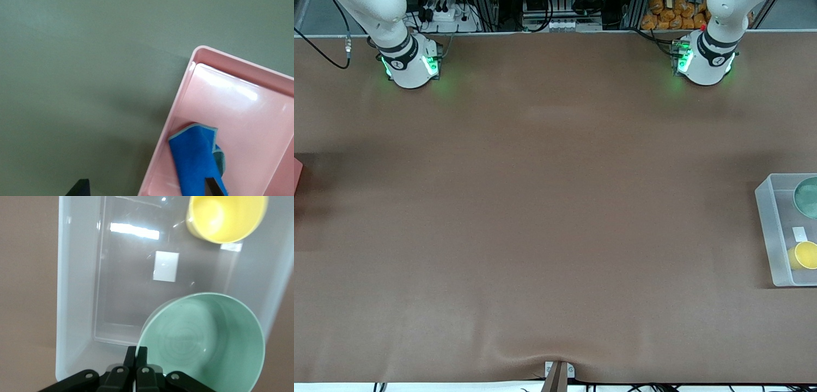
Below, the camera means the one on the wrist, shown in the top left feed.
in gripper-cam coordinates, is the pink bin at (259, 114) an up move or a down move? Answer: up
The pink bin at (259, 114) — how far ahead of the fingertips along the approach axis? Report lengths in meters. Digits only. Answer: 0.208
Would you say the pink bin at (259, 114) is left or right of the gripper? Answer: right
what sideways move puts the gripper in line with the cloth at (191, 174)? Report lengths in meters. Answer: 0.070 right
